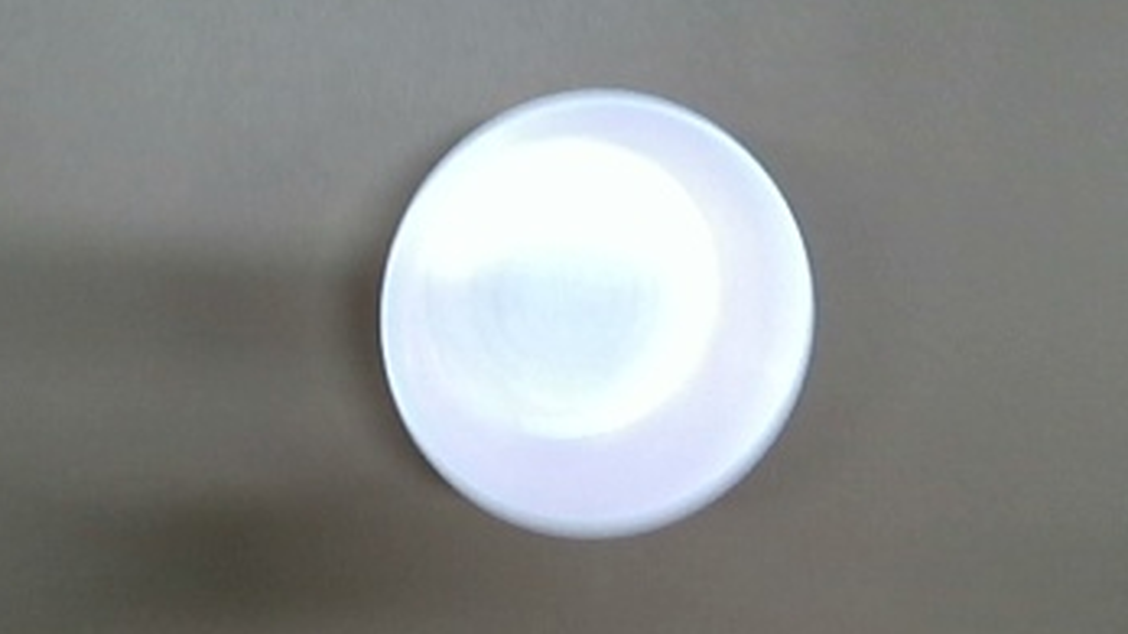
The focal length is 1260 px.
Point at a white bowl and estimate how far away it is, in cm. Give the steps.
Location: (596, 284)
Edges: (596, 92), (596, 534)
Size in the image = 534 − 92 = 442 px
Actual size ≈ 13.0 cm
Depth = focal length × actual size / size in the image = 1260 × 13.0 / 442 = 37.1 cm
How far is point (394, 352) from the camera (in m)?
0.365
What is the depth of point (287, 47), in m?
0.359
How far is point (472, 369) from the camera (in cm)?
37.8
